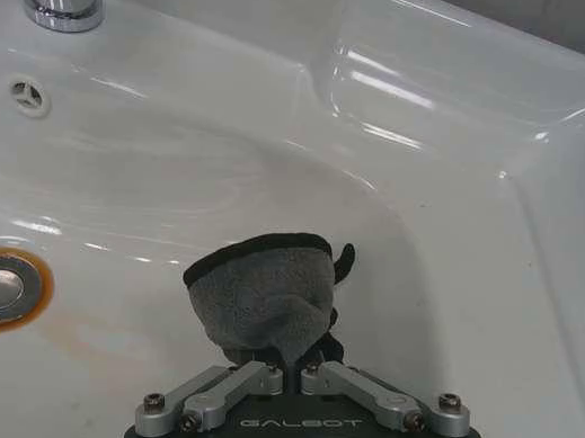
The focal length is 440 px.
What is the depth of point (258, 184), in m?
0.309
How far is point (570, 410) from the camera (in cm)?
23.9
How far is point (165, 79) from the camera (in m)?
0.293
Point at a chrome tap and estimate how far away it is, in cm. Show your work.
Position in the image: (62, 6)
Edges: (24, 7), (103, 7)
Apparent span = 103 - 24 = 79 px
Real span ~ 4.8 cm
Distance = focal length * real span / apparent span = 440 * 4.8 / 79 = 26.7 cm
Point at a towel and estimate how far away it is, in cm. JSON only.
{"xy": [264, 298], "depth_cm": 19.2}
